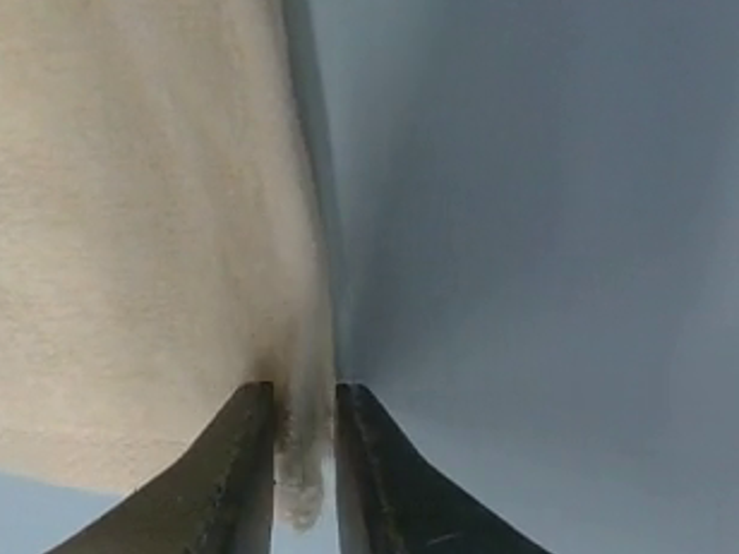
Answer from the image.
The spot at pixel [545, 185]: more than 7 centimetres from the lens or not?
Yep
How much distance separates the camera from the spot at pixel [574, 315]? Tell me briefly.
It's about 15.4 centimetres away.
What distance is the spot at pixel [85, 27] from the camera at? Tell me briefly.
About 15.3 centimetres from the camera.
